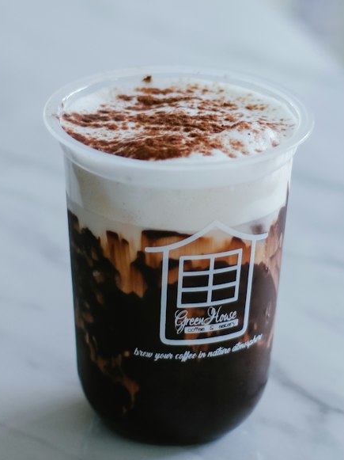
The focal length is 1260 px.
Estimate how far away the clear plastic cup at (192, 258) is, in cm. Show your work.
Edges: (176, 73), (176, 447)
Actual size ≈ 16.2 cm
Apparent size = 447 − 73 = 374 px
Depth = focal length × actual size ÷ apparent size = 1260 × 16.2 ÷ 374 = 54.6 cm
